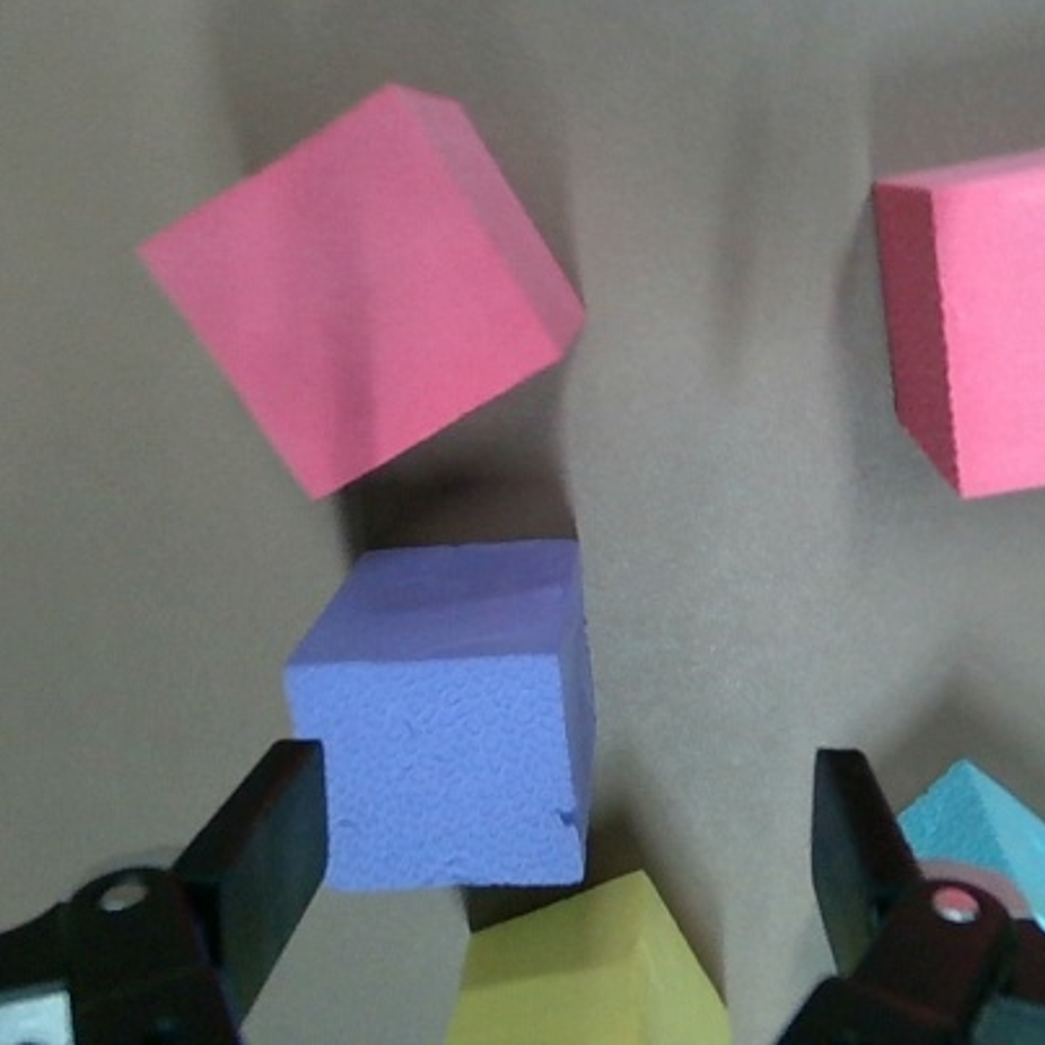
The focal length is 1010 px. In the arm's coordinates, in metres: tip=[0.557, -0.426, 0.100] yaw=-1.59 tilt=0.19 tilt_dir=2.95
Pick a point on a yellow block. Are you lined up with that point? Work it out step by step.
Yellow block: at (600, 968)
Spot straight below the gripper: (606, 560)
Error right in the picture ≈ -0.003 m
Error up in the picture ≈ -0.106 m
Picture right, in the arm's axes = (cos(yaw), sin(yaw)) = (cos(-1.59), sin(-1.59)) = (-0.019, -1.000)
Picture up, in the arm's axes = (-sin(yaw), cos(yaw)) = (1.000, -0.019)
Move = error right × picture right + error up × picture up = -0.003 × (-0.019, -1.000) + (-0.106) × (1.000, -0.019) = (-0.106, 0.005) m
Goal = tip + move = (0.557, -0.426) + (-0.106, 0.005) = (0.451, -0.421) m
Distance to move = √((-0.106)² + 0.005²) = 0.106 m
Lined up (within 0.02 m)? 0.106 ≥ 0.02, so no
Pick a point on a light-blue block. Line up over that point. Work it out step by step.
Light-blue block: at (968, 818)
Spot straight below the gripper: (606, 560)
Error right in the picture ≈ 0.094 m
Error up in the picture ≈ -0.066 m
Picture right, in the arm's axes = (cos(yaw), sin(yaw)) = (cos(-1.59), sin(-1.59)) = (-0.019, -1.000)
Picture up, in the arm's axes = (-sin(yaw), cos(yaw)) = (1.000, -0.019)
Move = error right × picture right + error up × picture up = 0.094 × (-0.019, -1.000) + (-0.066) × (1.000, -0.019) = (-0.068, -0.093) m
Goal = tip + move = (0.557, -0.426) + (-0.068, -0.093) = (0.489, -0.519) m
Distance to move = √((-0.068)² + (-0.093)²) = 0.115 m
Lined up to begin with (within 0.02 m)? 0.115 ≥ 0.02, so no
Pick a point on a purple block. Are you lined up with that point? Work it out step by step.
Purple block: at (436, 680)
Spot straight below the gripper: (606, 560)
Error right in the picture ≈ -0.032 m
Error up in the picture ≈ -0.003 m
Picture right, in the arm's axes = (cos(yaw), sin(yaw)) = (cos(-1.59), sin(-1.59)) = (-0.019, -1.000)
Picture up, in the arm's axes = (-sin(yaw), cos(yaw)) = (1.000, -0.019)
Move = error right × picture right + error up × picture up = -0.032 × (-0.019, -1.000) + (-0.003) × (1.000, -0.019) = (-0.002, 0.032) m
Goal = tip + move = (0.557, -0.426) + (-0.002, 0.032) = (0.555, -0.394) m
Distance to move = √((-0.002)² + 0.032²) = 0.032 m
Lined up (within 0.02 m)? 0.032 ≥ 0.02, so no
